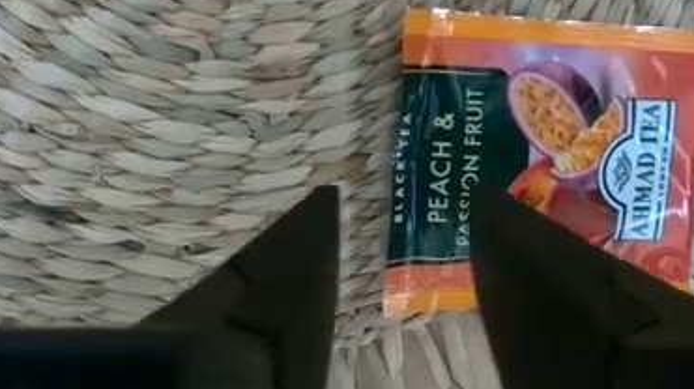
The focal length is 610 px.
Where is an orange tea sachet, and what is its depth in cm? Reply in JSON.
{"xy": [556, 105], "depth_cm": 12.7}
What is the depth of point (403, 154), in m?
0.124
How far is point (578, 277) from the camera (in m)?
0.070
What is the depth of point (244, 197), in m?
0.125
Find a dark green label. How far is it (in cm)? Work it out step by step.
Position in the image: (459, 139)
Edges: (455, 260), (466, 68)
Size in the image = sqrt((466 - 455)^2 + (260 - 68)^2) = 192 px
True size: about 4.0 cm
Distance from the camera = focal length * true size / size in the image = 610 * 4.0 / 192 = 12.7 cm
